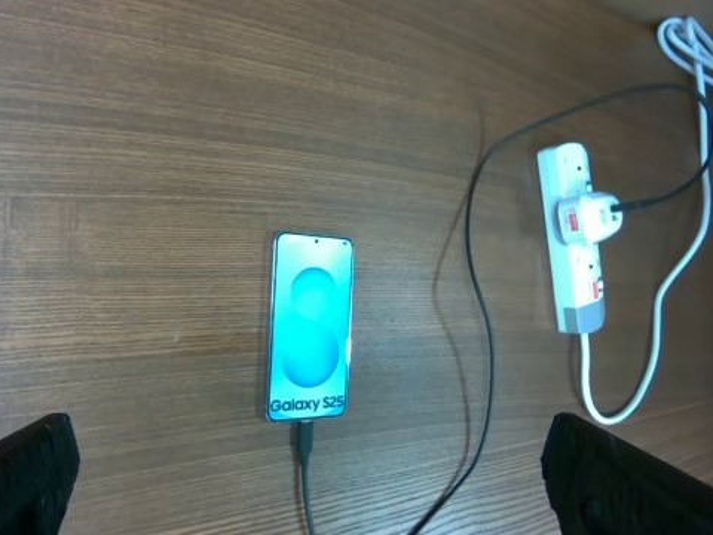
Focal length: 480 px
Q: Range to the spot at pixel (502, 33)? Reply in plain English.
A: It's roughly 52.0 centimeters from the lens.
Q: Range to the spot at pixel (507, 293)? Reply in plain English.
A: It's roughly 51.5 centimeters from the lens.
Q: Range to the spot at pixel (116, 413)? Reply in plain English.
A: It's roughly 30.9 centimeters from the lens.
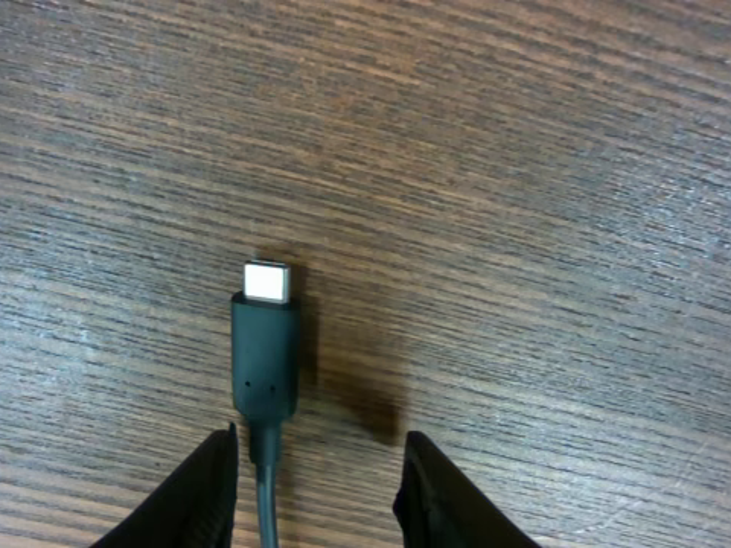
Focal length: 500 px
Q: Range to the spot at pixel (206, 180)? Reply in plain English.
A: It's roughly 8.0 centimeters from the lens.
Q: Range to the spot at pixel (316, 516)? Reply in plain English.
A: It's roughly 10.8 centimeters from the lens.
Q: Range to the spot at pixel (404, 465)? Reply in plain English.
A: It's roughly 9.2 centimeters from the lens.
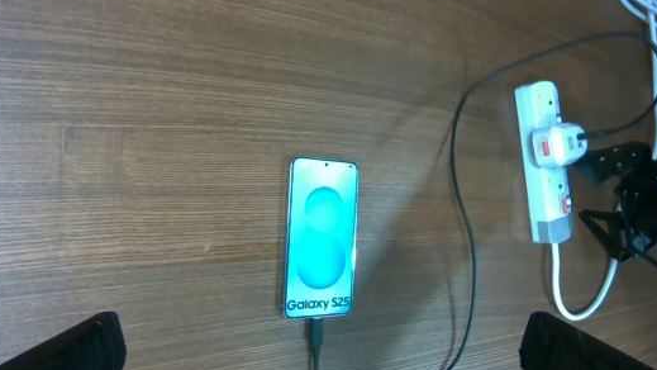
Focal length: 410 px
Q: Range to the spot at pixel (627, 346)? Reply in plain English.
A: It's roughly 64.7 centimeters from the lens.
Q: Range to the spot at pixel (614, 304)? Reply in plain English.
A: It's roughly 63.2 centimeters from the lens.
Q: Range to the spot at pixel (305, 175)? Reply in plain English.
A: It's roughly 37.4 centimeters from the lens.
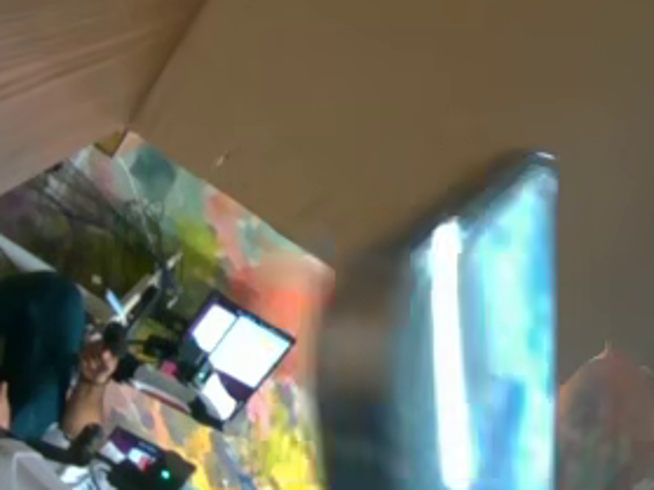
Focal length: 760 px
Q: Range to the spot at pixel (71, 38)? Reply in plain English.
A: It's roughly 66.5 centimeters from the lens.
Q: Range to the spot at pixel (97, 348)? Reply in plain English.
A: It's roughly 206.9 centimeters from the lens.
Q: Range to the spot at pixel (230, 52)? Reply in plain English.
A: It's roughly 93.2 centimeters from the lens.
